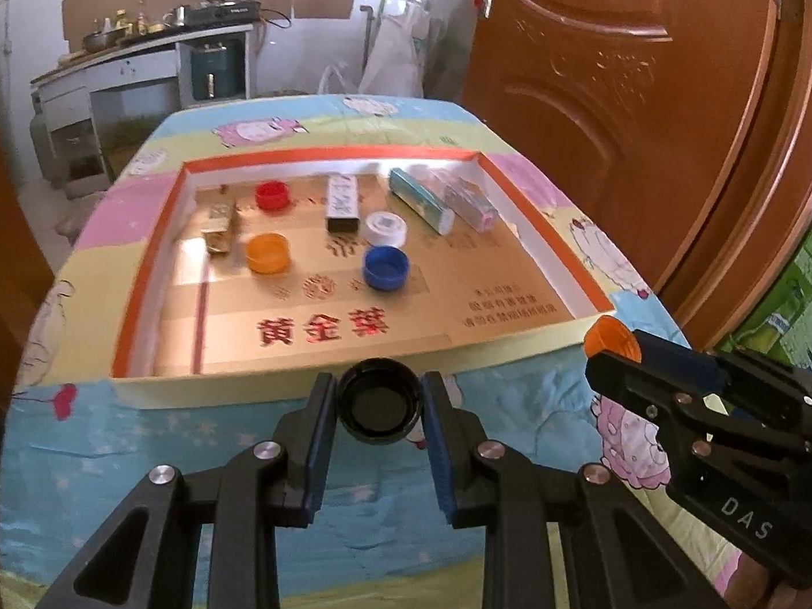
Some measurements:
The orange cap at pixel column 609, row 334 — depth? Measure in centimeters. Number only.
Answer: 13.6
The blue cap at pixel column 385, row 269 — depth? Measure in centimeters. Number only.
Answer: 23.6
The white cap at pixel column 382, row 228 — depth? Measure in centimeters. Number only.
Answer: 25.4
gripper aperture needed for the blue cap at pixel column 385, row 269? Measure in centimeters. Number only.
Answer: 3.1
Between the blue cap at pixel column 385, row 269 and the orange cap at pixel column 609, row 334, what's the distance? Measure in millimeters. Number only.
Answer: 146
